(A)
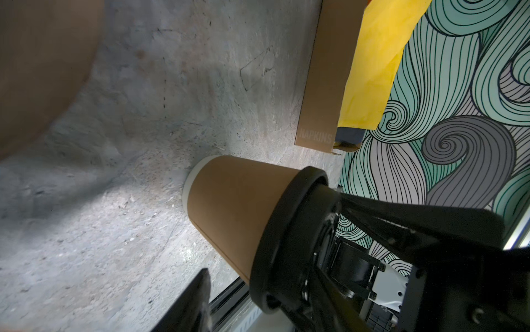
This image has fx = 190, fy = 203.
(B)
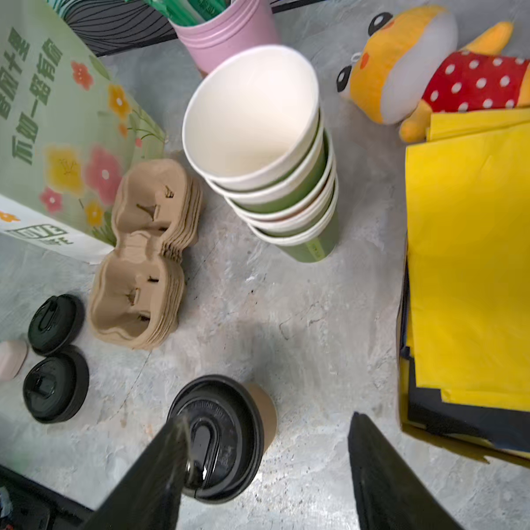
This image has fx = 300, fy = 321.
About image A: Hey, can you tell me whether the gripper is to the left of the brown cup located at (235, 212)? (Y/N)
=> N
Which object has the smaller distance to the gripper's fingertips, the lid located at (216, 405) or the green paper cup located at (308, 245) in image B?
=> the lid
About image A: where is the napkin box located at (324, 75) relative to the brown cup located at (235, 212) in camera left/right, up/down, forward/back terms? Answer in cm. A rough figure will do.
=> right: 10 cm / up: 14 cm / forward: 13 cm
